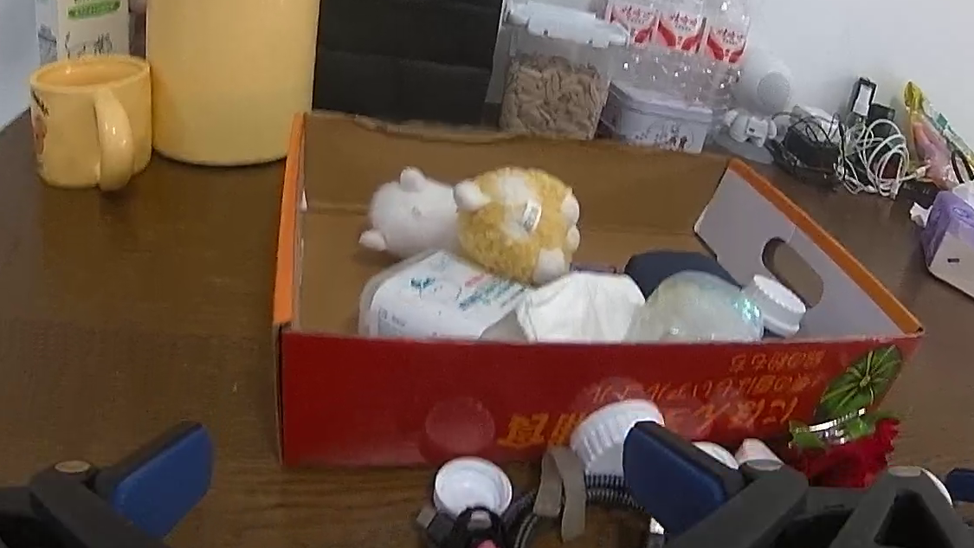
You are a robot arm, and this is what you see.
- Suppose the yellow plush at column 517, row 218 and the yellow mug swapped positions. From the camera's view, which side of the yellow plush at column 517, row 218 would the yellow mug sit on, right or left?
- right
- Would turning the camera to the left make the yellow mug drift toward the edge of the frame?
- no
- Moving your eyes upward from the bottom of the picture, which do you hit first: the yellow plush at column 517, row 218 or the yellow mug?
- the yellow plush
